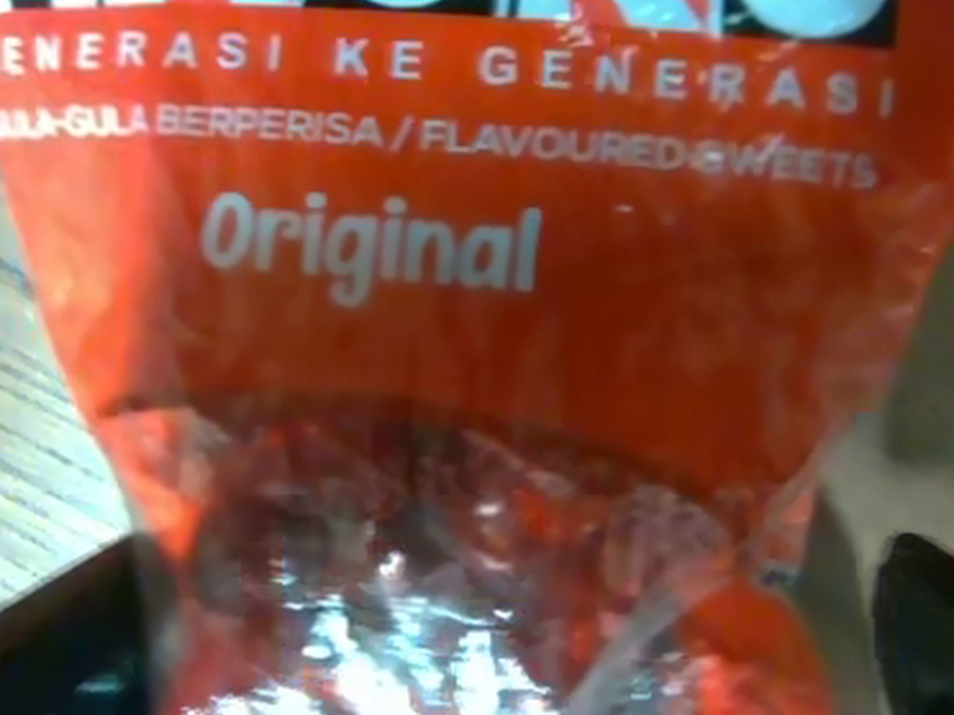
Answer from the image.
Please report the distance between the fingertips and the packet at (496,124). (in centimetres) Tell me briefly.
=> The separation between the fingertips and the packet at (496,124) measures 5.5 cm.
